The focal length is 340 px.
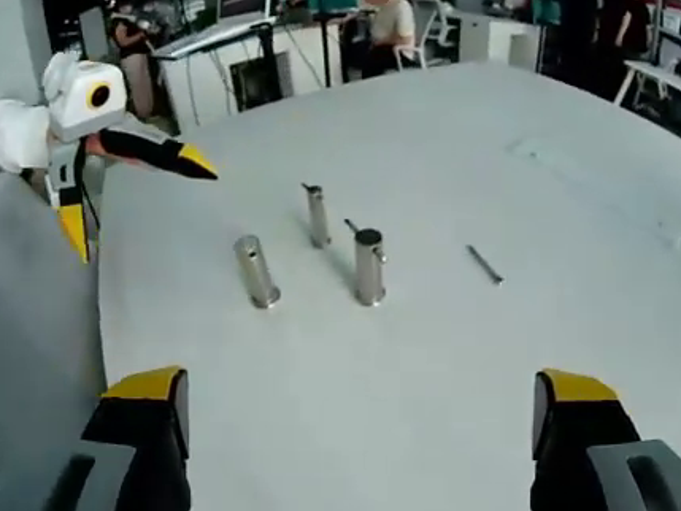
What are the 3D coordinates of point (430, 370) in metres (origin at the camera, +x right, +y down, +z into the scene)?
(0.063, 0.082, 0.223)

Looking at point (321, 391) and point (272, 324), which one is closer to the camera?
point (321, 391)

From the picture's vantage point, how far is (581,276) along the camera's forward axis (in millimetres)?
263

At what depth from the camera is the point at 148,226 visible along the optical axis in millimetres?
371

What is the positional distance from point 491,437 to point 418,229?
21.1 centimetres

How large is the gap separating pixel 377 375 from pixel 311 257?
0.431 ft

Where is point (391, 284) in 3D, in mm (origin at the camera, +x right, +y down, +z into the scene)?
(43, 25, 283)

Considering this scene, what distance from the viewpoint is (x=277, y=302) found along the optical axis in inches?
10.94

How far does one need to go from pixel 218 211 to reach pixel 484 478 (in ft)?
1.21

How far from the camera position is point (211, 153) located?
0.50m

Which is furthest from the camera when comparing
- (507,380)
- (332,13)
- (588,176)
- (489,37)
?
(489,37)

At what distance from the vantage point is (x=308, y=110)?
1.972 ft

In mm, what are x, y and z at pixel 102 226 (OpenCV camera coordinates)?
(-328, -33, 381)

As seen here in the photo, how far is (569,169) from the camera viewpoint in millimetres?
401

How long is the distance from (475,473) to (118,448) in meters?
0.19

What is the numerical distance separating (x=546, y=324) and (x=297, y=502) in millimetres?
225

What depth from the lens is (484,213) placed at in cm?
34.1

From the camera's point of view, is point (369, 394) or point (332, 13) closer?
point (369, 394)

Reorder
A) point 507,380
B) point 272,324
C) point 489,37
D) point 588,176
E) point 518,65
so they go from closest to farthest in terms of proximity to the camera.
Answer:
1. point 507,380
2. point 272,324
3. point 588,176
4. point 489,37
5. point 518,65

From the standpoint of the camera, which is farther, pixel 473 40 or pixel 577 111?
pixel 473 40

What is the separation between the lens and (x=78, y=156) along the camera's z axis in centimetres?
22.8

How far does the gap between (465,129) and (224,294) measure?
0.45 metres

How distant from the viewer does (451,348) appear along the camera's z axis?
23.3 cm
